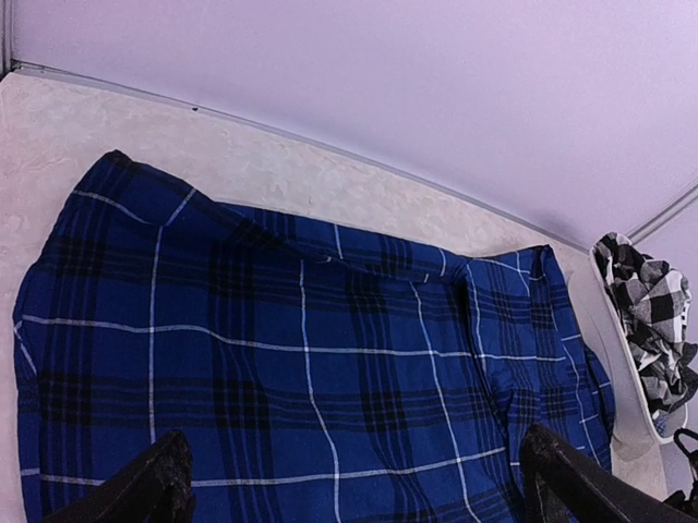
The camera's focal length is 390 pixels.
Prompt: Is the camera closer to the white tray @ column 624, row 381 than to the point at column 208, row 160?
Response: No

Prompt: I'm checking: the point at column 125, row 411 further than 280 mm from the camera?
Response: No

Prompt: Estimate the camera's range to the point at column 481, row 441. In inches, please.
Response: The depth is 13.0 in.

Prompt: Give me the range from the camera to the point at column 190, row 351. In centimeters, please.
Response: The depth is 24.5 cm.

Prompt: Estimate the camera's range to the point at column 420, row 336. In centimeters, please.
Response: I'd estimate 36.2 cm.

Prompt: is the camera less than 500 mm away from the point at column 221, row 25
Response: Yes

